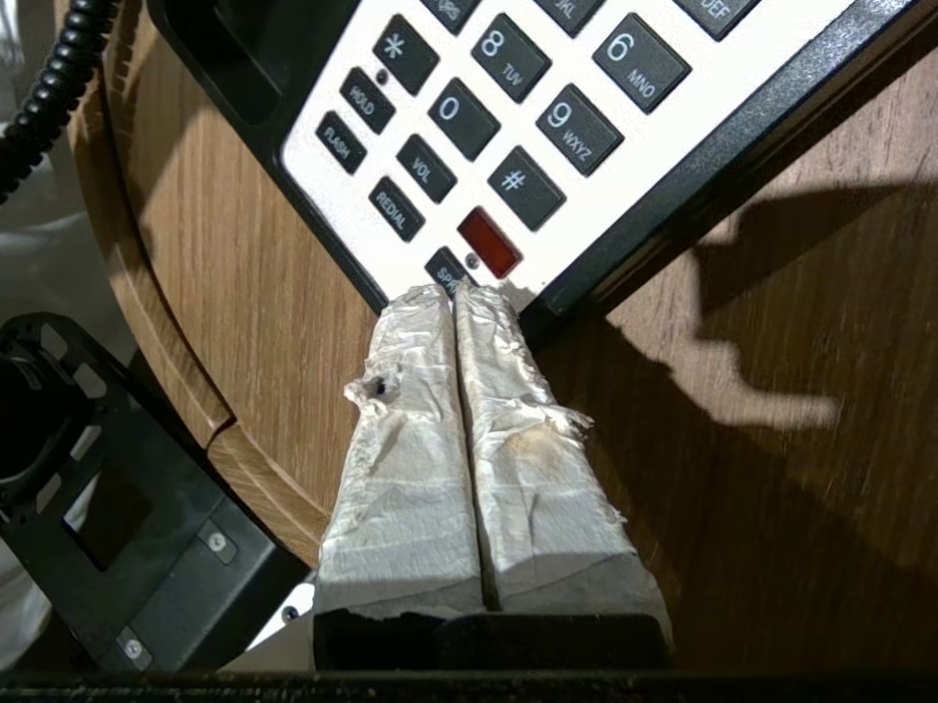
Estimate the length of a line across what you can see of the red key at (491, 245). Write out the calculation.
Actual span ~ 1.5 cm
Endpoints: (466, 217), (511, 269)
Apparent span = sqrt((511 - 466)**2 + (269 - 217)**2) = 69 px
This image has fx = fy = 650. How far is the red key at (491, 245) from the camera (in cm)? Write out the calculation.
Distance = focal length * actual span / apparent span = 650 * 1.5 / 69 = 14.1 cm
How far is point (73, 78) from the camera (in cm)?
22.9
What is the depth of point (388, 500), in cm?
7.8
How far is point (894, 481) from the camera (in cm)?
13.9
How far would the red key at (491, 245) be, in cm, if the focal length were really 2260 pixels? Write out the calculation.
Distance = focal length * actual span / apparent span = 2260 * 1.5 / 69 = 49.1 cm
